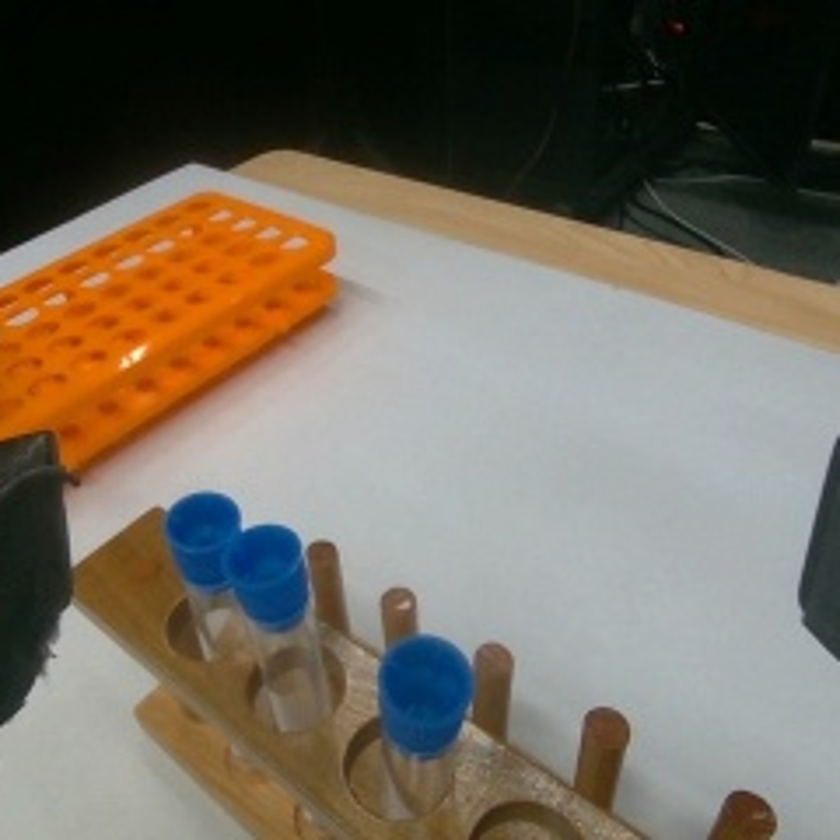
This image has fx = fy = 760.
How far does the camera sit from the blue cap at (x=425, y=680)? 133 millimetres
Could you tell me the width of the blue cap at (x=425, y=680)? 15 millimetres
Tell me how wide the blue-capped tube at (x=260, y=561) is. 14 millimetres
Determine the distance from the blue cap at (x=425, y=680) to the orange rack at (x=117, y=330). 289 millimetres
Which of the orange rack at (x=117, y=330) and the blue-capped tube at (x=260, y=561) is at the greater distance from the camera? the orange rack
